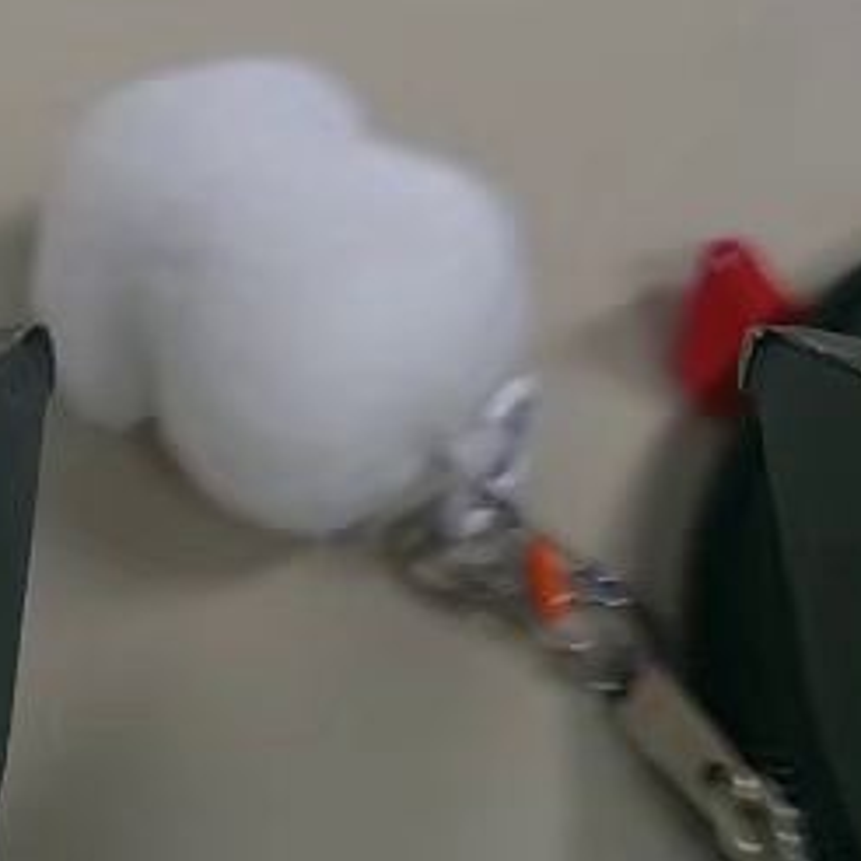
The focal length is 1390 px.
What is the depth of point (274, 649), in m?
0.154
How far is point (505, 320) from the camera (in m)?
0.170
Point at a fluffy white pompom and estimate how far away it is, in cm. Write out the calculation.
Position in the image: (271, 281)
Edge pixels: (68, 157), (473, 413)
Size in the image = √((473 − 68)² + (413 − 157)²) = 479 px
Physical size ≈ 5.9 cm
Depth = focal length × physical size / size in the image = 1390 × 5.9 / 479 = 17.1 cm
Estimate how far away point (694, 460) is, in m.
0.176
